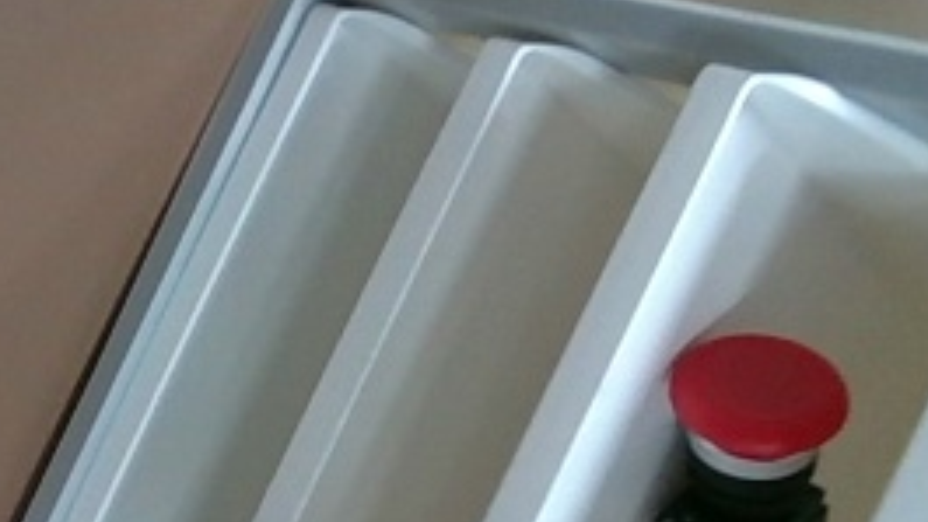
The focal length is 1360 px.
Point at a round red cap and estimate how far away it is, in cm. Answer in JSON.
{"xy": [761, 397], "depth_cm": 30.4}
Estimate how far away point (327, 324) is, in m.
0.387
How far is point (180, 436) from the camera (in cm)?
38.9
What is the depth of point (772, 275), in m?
0.317
